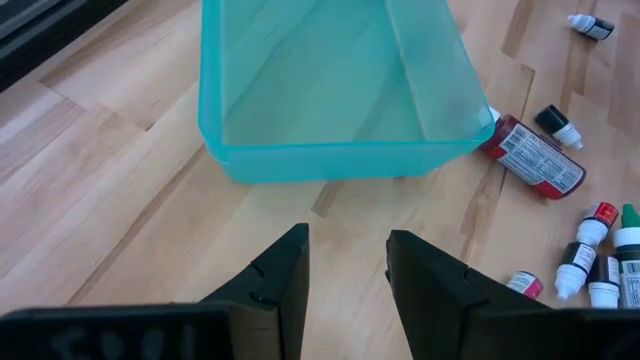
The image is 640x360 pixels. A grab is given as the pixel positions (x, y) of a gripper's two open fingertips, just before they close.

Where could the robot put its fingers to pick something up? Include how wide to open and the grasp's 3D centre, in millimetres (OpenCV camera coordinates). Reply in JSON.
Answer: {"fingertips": [[527, 111], [585, 152]], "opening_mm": 66, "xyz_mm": [226, -50, 310]}

